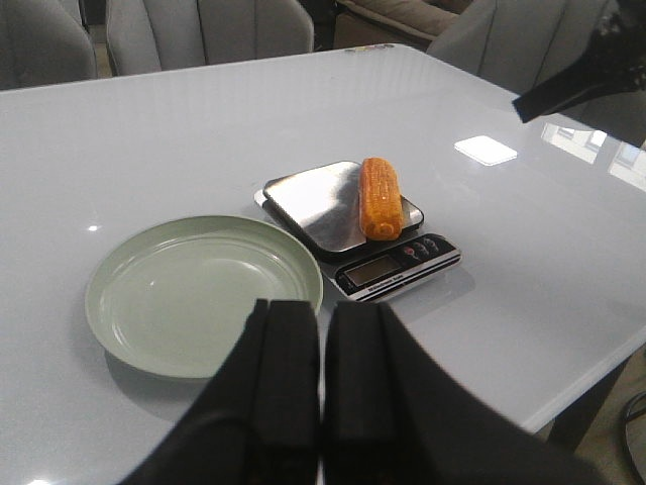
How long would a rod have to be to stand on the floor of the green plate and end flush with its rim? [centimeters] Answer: around 2.1cm
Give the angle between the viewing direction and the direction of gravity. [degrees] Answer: around 51 degrees
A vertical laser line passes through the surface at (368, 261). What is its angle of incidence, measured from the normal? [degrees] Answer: around 2 degrees
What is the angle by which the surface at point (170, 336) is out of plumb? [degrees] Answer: around 88 degrees
